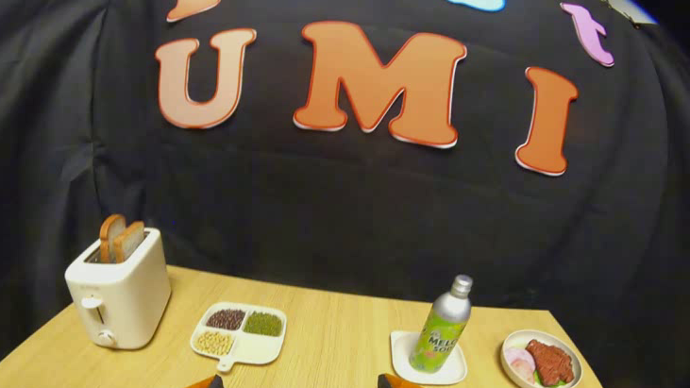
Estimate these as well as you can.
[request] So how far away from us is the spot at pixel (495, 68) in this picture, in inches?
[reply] 24.7 inches
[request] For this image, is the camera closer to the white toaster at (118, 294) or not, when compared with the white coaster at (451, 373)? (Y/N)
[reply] Y
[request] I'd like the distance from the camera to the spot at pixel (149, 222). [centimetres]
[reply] 82.9 centimetres
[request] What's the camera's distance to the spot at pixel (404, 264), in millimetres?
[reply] 759 millimetres
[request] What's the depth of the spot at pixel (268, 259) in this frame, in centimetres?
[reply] 80.0 centimetres
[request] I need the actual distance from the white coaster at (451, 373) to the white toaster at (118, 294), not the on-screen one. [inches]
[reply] 21.4 inches
